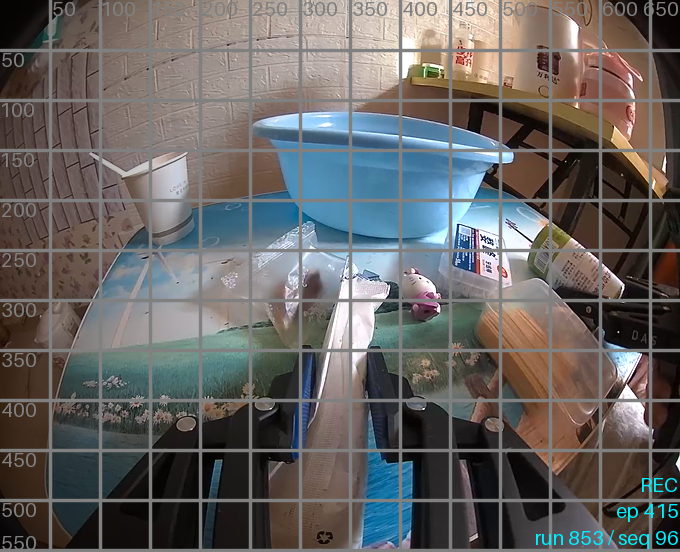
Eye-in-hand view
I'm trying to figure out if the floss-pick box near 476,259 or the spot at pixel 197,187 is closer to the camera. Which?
floss-pick box near 476,259

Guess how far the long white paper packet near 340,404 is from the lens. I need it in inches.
3.8

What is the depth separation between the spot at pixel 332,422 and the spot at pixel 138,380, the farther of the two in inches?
0.8

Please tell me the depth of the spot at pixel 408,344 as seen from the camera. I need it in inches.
5.5

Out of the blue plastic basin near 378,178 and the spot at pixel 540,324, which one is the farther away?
blue plastic basin near 378,178

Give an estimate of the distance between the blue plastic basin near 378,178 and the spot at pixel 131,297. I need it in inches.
8.3

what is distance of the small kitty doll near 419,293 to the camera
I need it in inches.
5.8

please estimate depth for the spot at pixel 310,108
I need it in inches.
22.1

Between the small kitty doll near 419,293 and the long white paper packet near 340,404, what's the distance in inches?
3.2

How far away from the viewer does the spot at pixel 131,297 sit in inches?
6.5

